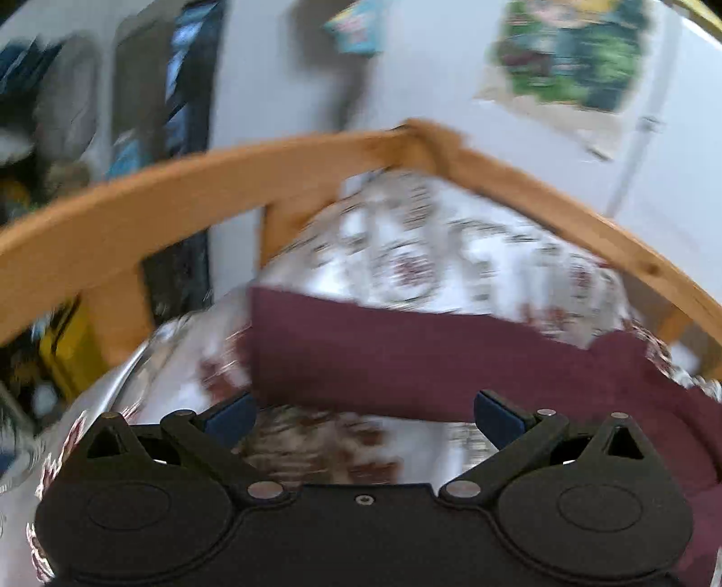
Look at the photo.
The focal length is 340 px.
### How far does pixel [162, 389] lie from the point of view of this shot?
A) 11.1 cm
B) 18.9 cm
B

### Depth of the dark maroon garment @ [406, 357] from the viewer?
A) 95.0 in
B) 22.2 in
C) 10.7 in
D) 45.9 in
C

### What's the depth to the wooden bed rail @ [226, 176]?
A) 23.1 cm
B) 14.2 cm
A

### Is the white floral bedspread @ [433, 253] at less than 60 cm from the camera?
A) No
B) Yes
B

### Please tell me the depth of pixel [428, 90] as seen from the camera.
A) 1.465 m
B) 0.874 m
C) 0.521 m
C

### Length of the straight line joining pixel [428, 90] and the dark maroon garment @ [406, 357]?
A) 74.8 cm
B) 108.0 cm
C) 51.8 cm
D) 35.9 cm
C

